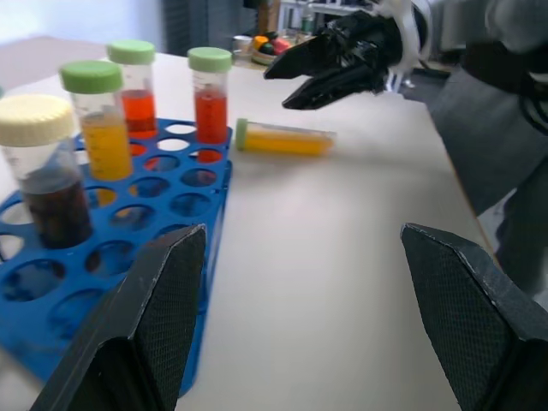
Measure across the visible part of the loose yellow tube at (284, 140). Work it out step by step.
Actual size ≈ 3.1 cm
Opposite edges: (282, 154), (286, 127)
Size in pixels = √((286 − 282)² + (154 − 127)²) = 27 px
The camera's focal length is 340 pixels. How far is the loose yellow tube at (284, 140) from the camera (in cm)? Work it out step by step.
Depth = focal length × actual size ÷ size in pixels = 340 × 3.1 ÷ 27 = 39.0 cm
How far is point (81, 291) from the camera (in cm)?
16.6
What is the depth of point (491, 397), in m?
0.062
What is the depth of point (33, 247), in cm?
18.3
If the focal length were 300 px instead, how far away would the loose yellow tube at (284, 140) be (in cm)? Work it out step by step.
Depth = focal length × actual size ÷ size in pixels = 300 × 3.1 ÷ 27 = 34.4 cm
